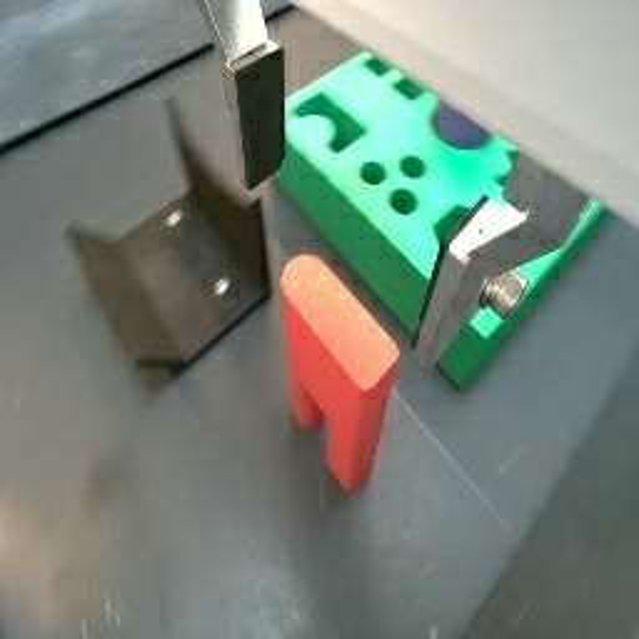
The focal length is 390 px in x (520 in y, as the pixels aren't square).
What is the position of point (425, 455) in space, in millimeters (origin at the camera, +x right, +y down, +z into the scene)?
(73, 65, 252)

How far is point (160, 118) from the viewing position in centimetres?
41.9

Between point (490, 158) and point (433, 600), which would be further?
point (490, 158)

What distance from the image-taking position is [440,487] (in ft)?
0.794

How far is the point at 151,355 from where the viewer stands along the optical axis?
25.2 cm

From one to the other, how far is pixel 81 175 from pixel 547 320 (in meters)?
0.428

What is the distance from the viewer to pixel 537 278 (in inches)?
9.94

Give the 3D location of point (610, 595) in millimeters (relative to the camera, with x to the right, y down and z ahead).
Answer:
(136, 94, 177)

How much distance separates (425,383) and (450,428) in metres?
0.029

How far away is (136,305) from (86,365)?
50 millimetres

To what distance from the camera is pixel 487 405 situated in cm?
26.7

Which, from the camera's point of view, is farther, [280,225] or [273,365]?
[280,225]

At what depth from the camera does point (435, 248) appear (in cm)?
26.4

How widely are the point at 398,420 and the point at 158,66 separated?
409 millimetres

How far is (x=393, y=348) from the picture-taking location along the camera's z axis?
169 mm

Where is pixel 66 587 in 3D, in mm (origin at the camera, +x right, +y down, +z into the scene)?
(-139, 113, 219)

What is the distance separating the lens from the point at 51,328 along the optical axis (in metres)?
0.298

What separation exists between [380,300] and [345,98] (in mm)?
143

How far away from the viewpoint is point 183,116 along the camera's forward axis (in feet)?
1.381

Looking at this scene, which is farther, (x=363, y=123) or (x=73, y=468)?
(x=363, y=123)

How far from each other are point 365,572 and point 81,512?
17.4 cm

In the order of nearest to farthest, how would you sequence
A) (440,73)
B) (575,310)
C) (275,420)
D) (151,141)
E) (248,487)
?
1. (440,73)
2. (248,487)
3. (275,420)
4. (575,310)
5. (151,141)

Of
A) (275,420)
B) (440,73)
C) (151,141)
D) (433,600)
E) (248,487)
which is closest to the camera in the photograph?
(440,73)
